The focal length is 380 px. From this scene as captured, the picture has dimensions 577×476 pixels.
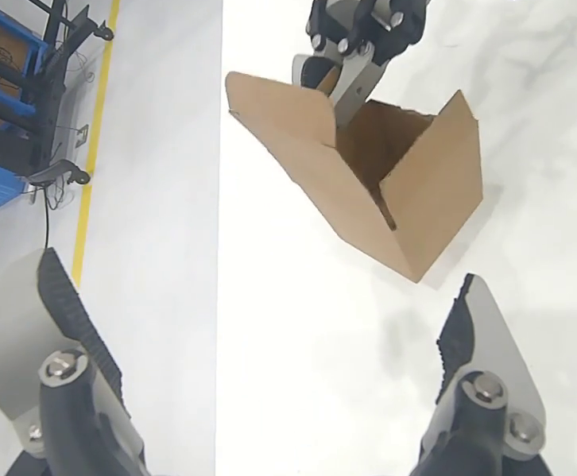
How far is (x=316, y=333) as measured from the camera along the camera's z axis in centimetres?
37.0

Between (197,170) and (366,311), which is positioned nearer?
(366,311)

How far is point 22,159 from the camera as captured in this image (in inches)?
81.95

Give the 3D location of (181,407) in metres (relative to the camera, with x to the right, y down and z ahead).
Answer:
(-0.363, 0.574, 1.240)

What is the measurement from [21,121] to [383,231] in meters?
2.649

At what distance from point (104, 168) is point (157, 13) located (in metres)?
0.906

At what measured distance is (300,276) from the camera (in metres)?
0.398

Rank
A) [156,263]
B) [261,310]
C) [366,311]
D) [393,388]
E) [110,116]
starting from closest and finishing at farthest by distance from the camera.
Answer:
1. [393,388]
2. [366,311]
3. [261,310]
4. [156,263]
5. [110,116]

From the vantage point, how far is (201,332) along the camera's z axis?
1282 mm

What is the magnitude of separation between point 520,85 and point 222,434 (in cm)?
44.2

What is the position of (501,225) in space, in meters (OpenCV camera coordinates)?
(0.176, -0.011, 0.317)

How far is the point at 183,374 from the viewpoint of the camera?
127.5 cm

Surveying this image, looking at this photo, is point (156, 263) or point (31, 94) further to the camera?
point (31, 94)

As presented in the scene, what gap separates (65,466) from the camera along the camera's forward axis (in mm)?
64

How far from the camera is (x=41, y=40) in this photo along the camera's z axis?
268.3 cm

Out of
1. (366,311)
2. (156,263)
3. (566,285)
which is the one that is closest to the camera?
(566,285)

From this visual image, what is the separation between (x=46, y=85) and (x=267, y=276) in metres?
2.598

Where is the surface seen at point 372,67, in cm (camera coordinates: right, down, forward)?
(5.2, -10.5, 24.1)

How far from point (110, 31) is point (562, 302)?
108.83 inches

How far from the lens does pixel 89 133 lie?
7.170 feet

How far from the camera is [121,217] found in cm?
175.8

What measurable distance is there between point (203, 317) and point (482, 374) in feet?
4.183
